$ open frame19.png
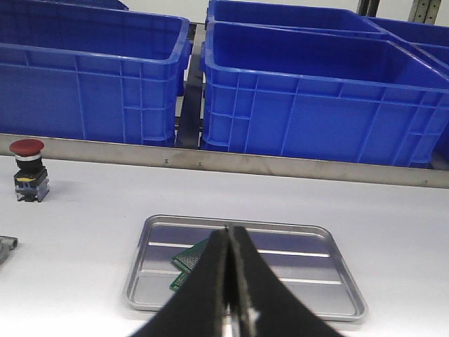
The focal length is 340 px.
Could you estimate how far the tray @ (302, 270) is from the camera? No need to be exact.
39 cm.
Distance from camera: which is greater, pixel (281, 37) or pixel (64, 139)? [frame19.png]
Pixel (281, 37).
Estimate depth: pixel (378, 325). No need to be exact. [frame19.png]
33 cm.
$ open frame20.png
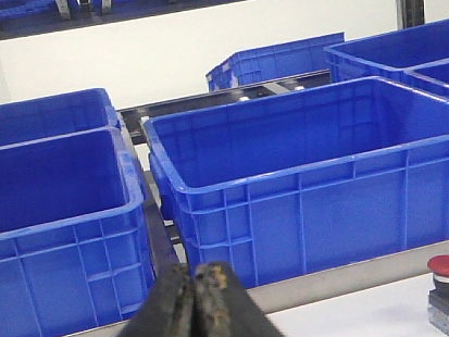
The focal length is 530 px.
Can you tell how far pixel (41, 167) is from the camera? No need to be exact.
84 cm.
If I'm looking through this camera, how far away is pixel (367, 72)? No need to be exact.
109 cm.
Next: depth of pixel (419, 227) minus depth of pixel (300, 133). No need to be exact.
-24 cm.
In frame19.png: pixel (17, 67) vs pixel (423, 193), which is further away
Pixel (423, 193).
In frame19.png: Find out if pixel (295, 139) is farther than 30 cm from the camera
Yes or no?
Yes.
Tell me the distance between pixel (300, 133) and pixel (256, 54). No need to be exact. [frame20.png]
100 cm.
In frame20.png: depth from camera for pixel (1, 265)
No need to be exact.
57 cm.
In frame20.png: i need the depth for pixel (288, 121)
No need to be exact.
94 cm.
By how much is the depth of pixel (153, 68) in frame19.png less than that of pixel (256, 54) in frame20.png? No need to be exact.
138 cm.
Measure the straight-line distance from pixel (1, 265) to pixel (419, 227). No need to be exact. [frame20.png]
52 cm.
